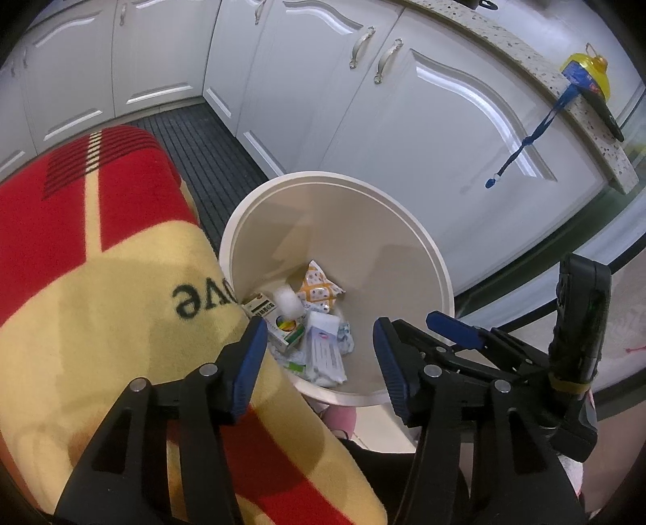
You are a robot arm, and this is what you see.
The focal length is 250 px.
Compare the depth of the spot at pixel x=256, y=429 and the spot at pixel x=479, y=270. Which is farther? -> Out of the spot at pixel x=256, y=429 and the spot at pixel x=479, y=270, the one further from the camera is the spot at pixel x=479, y=270.
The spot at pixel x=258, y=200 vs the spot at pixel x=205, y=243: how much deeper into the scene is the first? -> The distance from the camera to the spot at pixel x=258, y=200 exceeds that to the spot at pixel x=205, y=243 by 110 mm.
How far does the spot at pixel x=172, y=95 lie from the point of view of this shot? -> The spot at pixel x=172, y=95 sits 834 mm from the camera.
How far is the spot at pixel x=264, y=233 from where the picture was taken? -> The picture puts the spot at pixel x=264, y=233 at a depth of 308 mm.
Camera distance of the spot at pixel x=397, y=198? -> From the lens, the spot at pixel x=397, y=198 is about 476 mm away.
